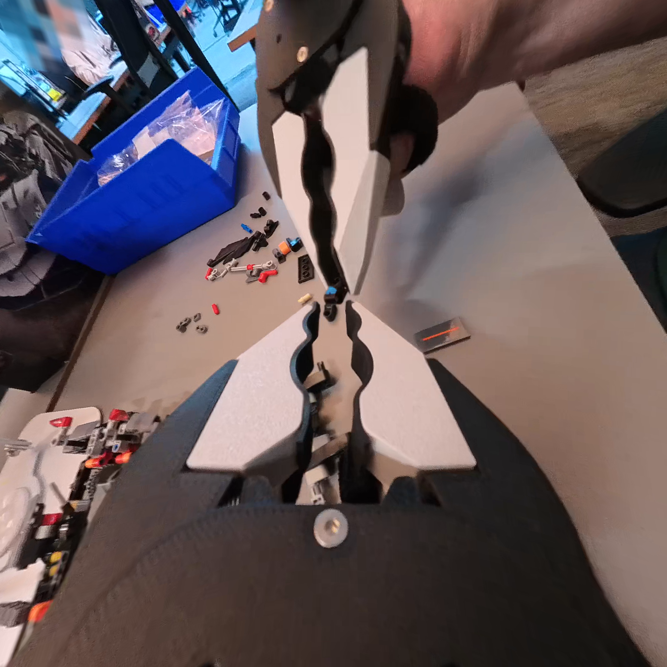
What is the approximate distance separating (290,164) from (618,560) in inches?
9.26

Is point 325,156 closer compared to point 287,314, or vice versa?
point 325,156

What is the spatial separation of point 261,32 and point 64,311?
464 mm

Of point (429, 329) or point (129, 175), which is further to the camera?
point (129, 175)

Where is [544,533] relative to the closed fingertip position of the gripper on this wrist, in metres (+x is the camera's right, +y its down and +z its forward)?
(0.039, 0.052, -0.100)

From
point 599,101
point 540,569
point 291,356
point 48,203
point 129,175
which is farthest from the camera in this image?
point 599,101

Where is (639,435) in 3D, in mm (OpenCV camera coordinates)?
(141, 47, 128)

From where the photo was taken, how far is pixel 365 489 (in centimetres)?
16.5

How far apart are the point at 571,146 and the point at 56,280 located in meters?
1.594

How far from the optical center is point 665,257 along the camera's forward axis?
0.211 m

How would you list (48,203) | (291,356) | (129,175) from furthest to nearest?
(48,203) → (129,175) → (291,356)

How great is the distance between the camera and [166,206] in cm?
37.3

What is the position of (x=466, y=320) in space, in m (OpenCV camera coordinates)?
(0.088, -0.009, 0.186)

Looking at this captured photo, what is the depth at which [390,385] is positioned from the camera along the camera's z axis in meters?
0.084

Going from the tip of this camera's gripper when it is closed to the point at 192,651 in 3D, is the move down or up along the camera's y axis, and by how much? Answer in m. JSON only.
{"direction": "down", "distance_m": 0.058}

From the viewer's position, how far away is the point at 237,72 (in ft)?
9.840

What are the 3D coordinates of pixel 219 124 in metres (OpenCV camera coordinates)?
(-0.167, -0.306, 0.411)

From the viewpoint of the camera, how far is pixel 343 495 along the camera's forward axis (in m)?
0.167

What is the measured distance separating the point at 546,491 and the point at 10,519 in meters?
0.458

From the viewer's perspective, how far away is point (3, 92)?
0.418m

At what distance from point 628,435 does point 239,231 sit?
386mm

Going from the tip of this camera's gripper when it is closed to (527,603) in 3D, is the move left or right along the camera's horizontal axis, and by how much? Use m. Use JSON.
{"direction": "right", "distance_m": 0.028}

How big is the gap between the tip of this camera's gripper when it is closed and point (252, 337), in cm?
13.8

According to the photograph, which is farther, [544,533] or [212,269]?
[212,269]

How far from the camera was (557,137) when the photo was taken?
1102 millimetres

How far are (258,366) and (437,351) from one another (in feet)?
0.434

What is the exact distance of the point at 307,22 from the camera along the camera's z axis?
0.128 meters
